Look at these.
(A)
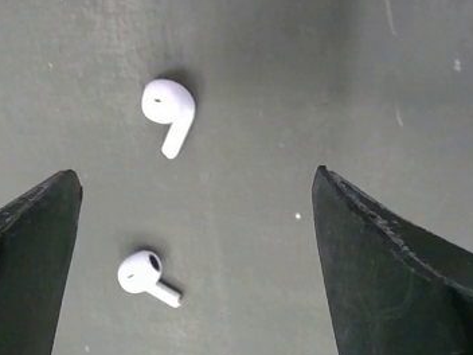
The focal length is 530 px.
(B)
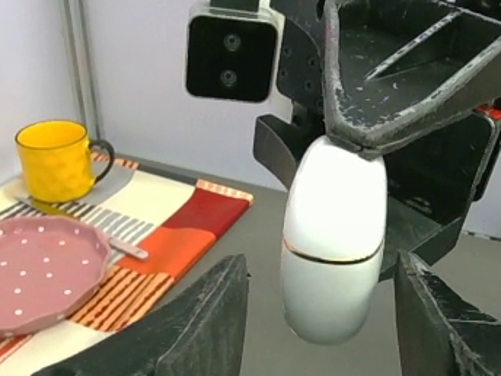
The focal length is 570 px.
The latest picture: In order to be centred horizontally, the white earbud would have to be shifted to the left.
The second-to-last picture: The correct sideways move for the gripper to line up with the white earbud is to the left.
